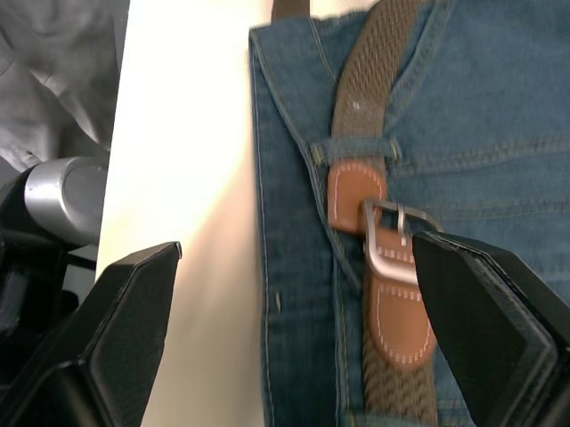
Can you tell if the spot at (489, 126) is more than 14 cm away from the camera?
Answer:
Yes
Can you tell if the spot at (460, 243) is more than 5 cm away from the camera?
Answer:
Yes
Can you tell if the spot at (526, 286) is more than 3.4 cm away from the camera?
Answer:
Yes
